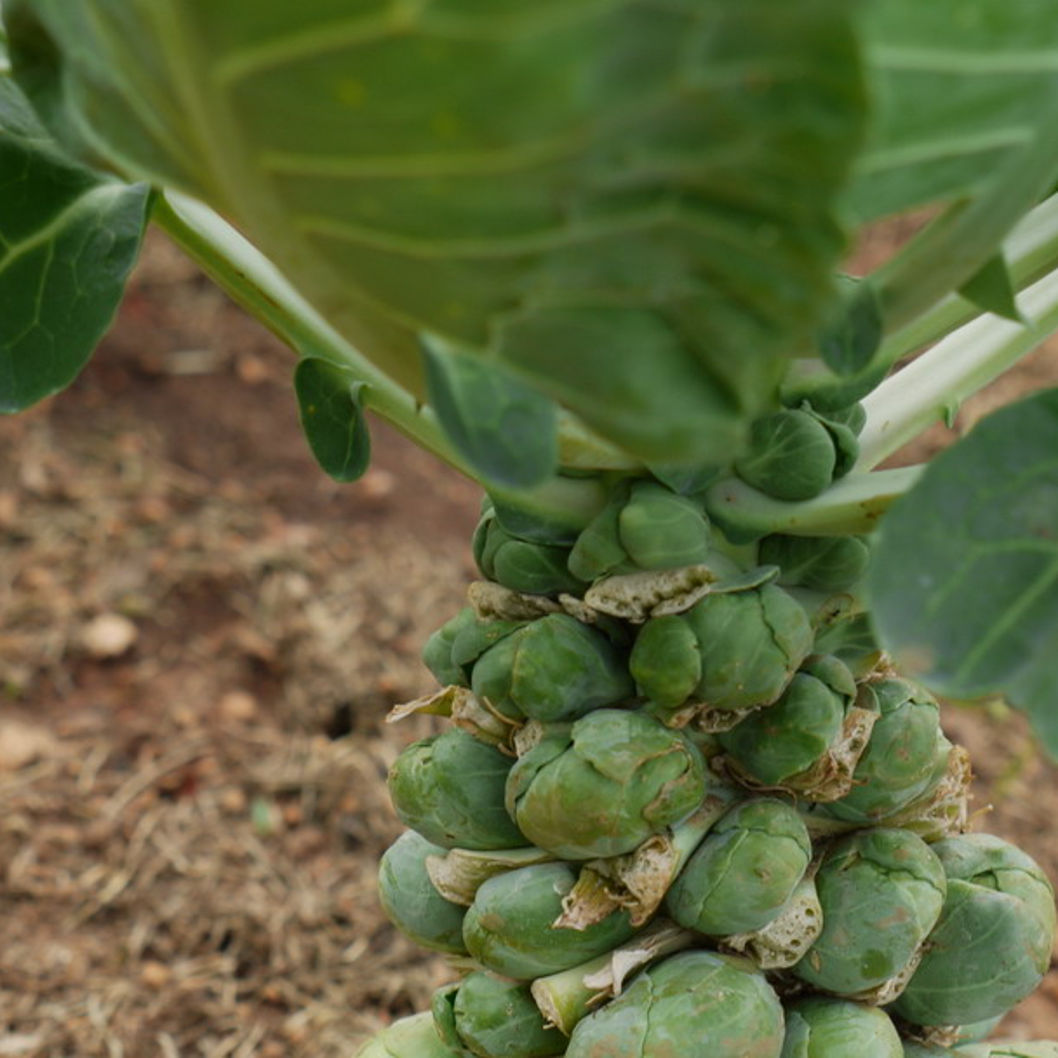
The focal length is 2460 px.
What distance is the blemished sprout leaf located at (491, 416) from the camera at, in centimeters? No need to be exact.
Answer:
Approximately 32 centimeters
